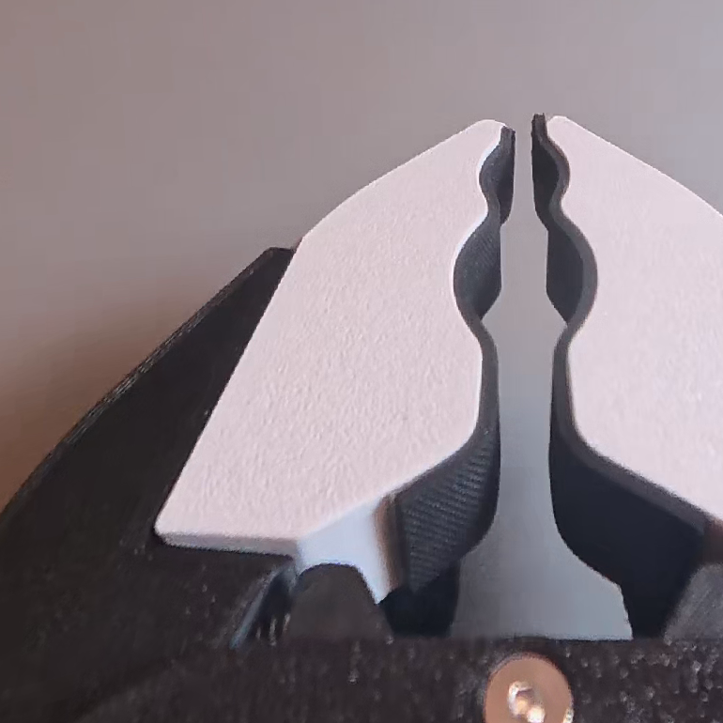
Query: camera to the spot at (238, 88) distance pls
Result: Approximately 8.8 in.
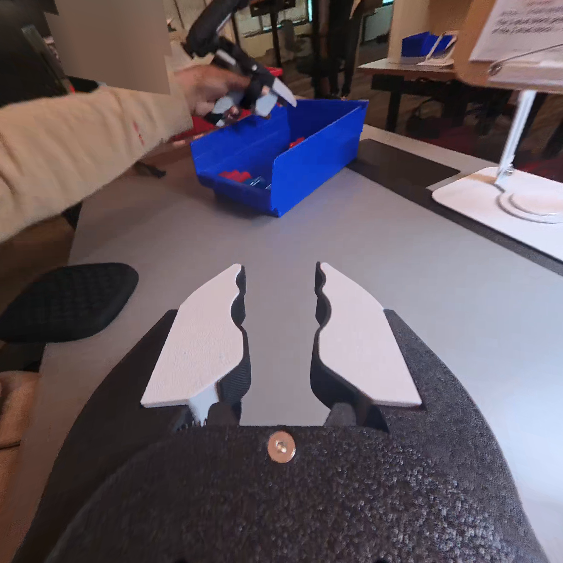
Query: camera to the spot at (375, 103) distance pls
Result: Approximately 129.5 in.
